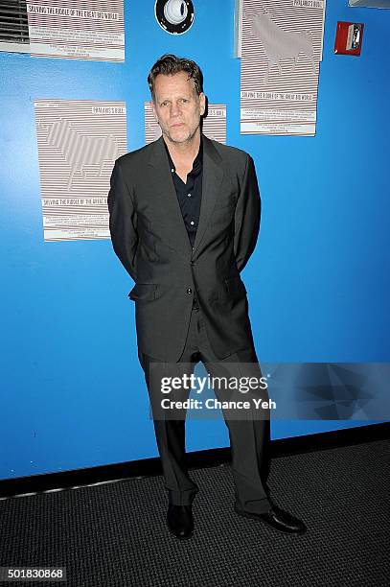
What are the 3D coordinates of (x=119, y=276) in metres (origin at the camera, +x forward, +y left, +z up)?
(2.19, 0.38, 0.08)

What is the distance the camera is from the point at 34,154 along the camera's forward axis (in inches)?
77.6

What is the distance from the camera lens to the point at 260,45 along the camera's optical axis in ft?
6.77

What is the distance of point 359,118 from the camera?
2.30 meters

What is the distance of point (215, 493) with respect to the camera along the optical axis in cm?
232

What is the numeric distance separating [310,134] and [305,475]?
6.07ft

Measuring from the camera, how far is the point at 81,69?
75.7 inches

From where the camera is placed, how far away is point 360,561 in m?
1.88

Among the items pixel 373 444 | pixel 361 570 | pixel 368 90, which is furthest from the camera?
pixel 373 444

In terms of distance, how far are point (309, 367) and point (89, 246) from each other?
144 cm

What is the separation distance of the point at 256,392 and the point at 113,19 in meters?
1.77

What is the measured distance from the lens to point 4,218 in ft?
6.56

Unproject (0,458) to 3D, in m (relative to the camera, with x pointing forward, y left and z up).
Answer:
(2.27, 1.01, -0.86)

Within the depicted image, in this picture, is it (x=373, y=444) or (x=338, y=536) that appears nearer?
(x=338, y=536)

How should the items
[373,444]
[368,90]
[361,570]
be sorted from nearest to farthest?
[361,570]
[368,90]
[373,444]

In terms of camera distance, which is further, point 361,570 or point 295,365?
point 295,365

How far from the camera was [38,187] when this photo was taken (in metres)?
2.01

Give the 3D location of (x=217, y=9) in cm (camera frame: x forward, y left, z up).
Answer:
(200, -11, 130)

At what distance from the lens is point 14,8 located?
5.91 feet

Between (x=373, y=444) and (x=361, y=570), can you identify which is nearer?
(x=361, y=570)

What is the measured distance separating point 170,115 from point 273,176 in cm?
71

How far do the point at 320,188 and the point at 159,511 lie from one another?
187 cm

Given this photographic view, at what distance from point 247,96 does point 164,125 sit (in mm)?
562
